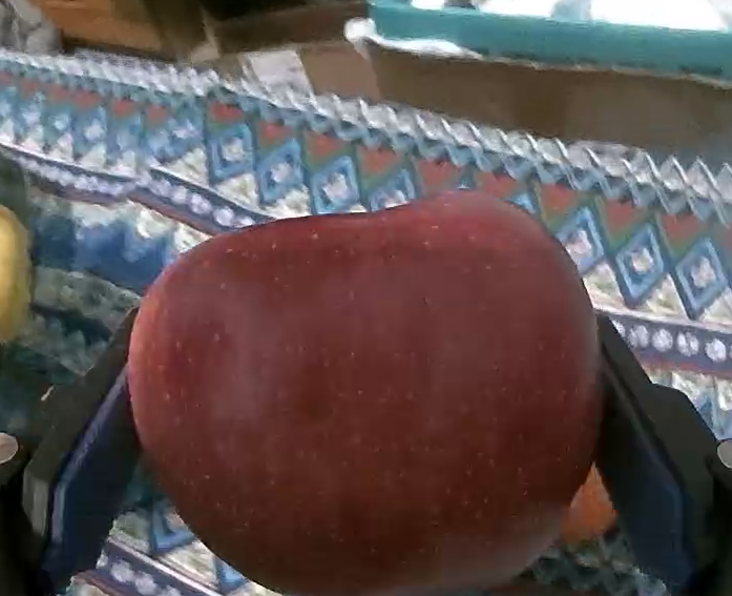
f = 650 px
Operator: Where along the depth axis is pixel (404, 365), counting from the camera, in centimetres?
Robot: It's roughly 7.9 centimetres from the lens.
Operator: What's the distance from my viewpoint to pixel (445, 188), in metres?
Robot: Its depth is about 0.365 metres.
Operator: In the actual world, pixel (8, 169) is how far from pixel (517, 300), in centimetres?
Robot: About 41.2 centimetres apart.
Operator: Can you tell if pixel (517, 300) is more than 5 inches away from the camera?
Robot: No.
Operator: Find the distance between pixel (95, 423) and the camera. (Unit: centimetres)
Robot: 8.6 centimetres, roughly.
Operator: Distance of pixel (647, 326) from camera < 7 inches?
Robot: No.
